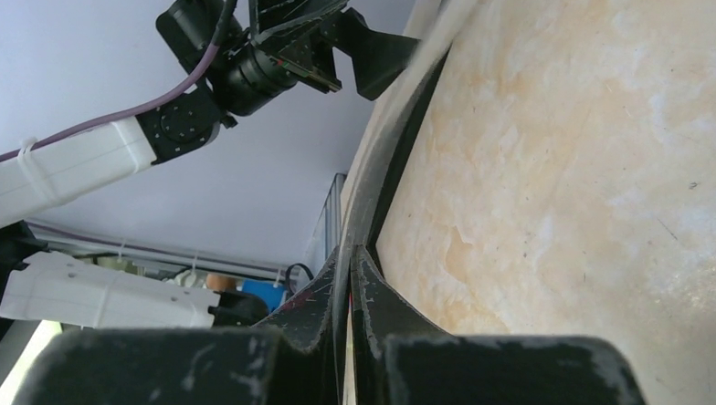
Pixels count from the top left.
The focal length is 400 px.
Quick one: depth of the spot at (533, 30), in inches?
About 9 in.

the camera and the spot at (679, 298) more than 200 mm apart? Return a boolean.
false

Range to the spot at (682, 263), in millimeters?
I'd say 122 mm.

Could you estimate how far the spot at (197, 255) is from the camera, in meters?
Maybe 0.81 m.

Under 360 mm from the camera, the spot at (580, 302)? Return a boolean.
true

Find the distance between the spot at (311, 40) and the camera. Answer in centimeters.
36 cm, roughly.

